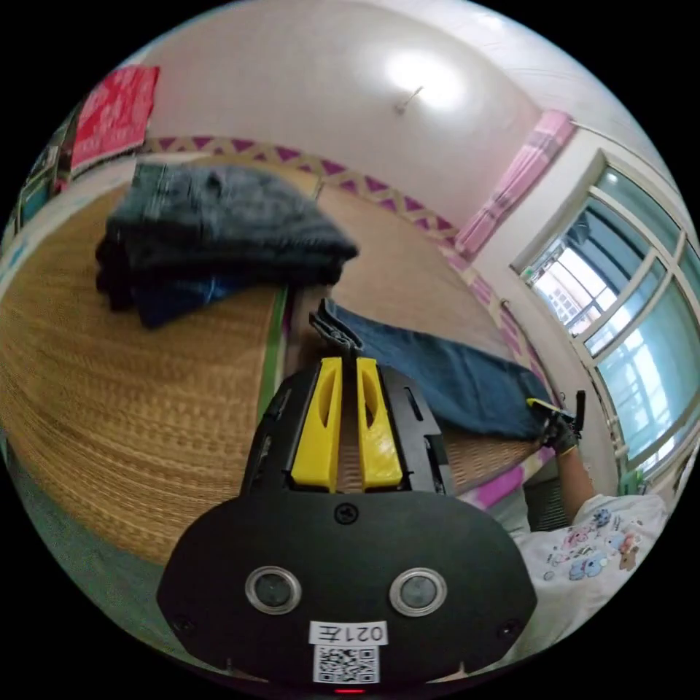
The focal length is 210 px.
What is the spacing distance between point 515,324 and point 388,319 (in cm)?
165.4

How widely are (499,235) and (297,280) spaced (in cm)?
253.8

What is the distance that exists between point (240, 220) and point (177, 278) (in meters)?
0.13

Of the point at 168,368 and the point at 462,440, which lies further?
the point at 462,440

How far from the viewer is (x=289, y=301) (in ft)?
1.34

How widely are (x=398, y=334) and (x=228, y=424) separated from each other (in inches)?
16.16

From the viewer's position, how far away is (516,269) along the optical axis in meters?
1.64

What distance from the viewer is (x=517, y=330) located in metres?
1.41

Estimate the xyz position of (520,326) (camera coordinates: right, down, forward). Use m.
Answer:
(1.535, -0.279, 1.506)

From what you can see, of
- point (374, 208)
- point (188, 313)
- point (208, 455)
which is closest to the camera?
point (208, 455)

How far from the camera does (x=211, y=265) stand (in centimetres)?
25.4

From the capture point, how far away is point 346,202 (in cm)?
126.5

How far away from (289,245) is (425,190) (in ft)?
8.02

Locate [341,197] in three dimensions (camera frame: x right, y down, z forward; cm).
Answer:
(-9.1, -122.4, 131.0)

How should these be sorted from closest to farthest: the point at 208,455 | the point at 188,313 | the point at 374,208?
the point at 208,455 < the point at 188,313 < the point at 374,208

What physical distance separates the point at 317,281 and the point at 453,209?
2.60m

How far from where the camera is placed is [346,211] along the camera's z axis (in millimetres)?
1098

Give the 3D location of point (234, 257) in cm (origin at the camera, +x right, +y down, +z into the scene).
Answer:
(-18.6, -15.4, 26.8)

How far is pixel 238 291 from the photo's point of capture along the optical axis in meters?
0.35

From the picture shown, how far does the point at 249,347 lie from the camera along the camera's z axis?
299mm

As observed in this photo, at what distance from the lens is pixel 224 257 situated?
0.26m

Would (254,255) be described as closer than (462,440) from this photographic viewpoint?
Yes

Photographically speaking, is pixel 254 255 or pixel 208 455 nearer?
pixel 208 455
